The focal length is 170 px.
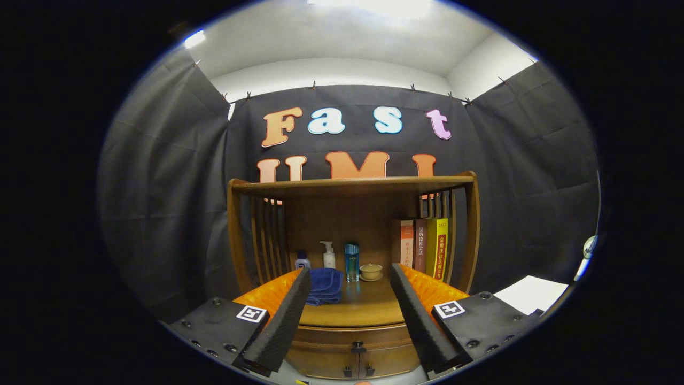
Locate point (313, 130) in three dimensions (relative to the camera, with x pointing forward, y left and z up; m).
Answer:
(1.050, 0.219, 0.516)

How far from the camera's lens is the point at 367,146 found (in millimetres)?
1031

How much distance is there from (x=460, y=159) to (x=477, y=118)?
685 mm

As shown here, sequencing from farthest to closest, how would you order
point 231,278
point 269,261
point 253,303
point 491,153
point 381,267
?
point 491,153 > point 231,278 > point 381,267 > point 269,261 > point 253,303

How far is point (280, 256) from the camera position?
0.592 meters

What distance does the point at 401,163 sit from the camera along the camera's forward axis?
102.0 centimetres

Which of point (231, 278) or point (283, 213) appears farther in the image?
point (231, 278)

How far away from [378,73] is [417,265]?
183.7 cm

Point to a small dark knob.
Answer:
[357, 347]

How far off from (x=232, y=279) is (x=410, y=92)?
2.113 metres

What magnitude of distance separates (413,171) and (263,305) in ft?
3.543

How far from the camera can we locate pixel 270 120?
1.062 metres

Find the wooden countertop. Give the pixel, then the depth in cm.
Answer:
(358,310), 40.4 cm

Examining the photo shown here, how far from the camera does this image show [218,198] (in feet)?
2.928

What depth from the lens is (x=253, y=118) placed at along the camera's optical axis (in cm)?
106.4

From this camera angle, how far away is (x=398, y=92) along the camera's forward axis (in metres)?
1.167

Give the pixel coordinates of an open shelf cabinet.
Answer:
(352, 187)

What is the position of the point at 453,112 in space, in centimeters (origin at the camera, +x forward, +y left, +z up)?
(116.0, -96.0, 89.5)

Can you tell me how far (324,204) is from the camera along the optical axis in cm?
71.3

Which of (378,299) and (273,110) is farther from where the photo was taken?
(273,110)
